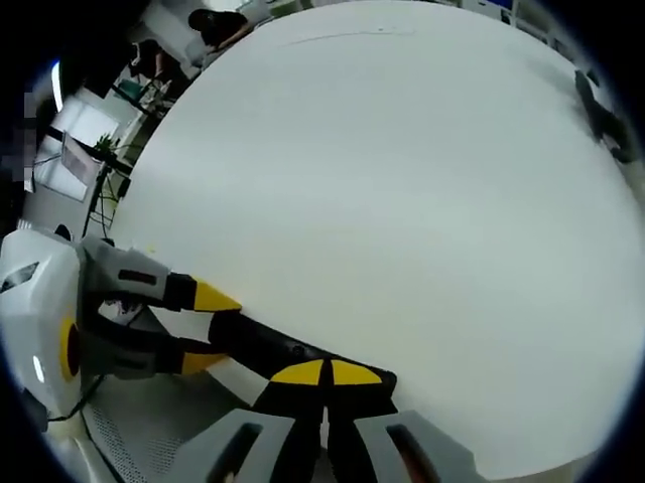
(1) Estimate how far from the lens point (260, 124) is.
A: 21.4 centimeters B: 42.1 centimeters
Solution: A: 21.4 centimeters
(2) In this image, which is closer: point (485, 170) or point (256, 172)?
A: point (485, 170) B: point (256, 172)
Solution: A: point (485, 170)
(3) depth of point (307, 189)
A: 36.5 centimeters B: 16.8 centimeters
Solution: B: 16.8 centimeters
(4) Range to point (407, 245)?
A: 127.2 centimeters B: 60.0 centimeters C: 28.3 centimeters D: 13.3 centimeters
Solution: D: 13.3 centimeters
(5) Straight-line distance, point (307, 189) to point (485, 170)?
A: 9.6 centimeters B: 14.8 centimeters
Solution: B: 14.8 centimeters
